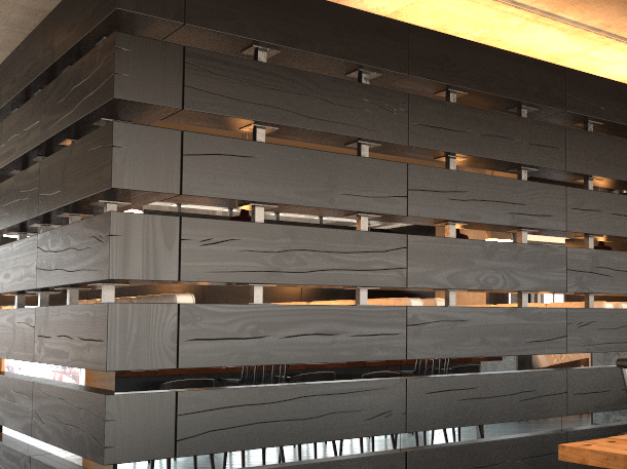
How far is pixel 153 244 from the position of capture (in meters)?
3.97

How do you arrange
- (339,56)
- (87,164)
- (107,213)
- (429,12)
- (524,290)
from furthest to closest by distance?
(429,12)
(524,290)
(339,56)
(87,164)
(107,213)

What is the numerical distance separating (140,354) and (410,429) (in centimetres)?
147

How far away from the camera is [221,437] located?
403cm

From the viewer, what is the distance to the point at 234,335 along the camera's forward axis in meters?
4.10

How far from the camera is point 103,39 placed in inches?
174

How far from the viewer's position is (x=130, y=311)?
12.8 ft

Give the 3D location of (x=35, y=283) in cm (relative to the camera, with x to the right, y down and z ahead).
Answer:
(-141, 27, 495)

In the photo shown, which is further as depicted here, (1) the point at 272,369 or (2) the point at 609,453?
(1) the point at 272,369

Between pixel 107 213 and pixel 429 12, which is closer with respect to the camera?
pixel 107 213

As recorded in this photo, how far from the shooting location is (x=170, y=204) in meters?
10.3

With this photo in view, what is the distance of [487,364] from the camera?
4.87 m

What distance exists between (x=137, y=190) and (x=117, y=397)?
0.88 m

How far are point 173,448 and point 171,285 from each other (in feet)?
20.4

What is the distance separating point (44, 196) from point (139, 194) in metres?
1.00

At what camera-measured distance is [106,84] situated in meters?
4.05

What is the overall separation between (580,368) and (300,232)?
210cm

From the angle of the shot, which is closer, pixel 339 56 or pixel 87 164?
pixel 87 164

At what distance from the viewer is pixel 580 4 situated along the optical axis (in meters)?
5.19

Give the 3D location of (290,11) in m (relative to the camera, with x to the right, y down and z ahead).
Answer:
(-0.10, -1.09, 4.39)

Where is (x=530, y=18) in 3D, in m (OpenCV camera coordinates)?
(1.41, -1.42, 5.50)

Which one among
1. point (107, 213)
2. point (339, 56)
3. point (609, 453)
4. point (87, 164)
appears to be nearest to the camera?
point (609, 453)

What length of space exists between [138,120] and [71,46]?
0.55 m
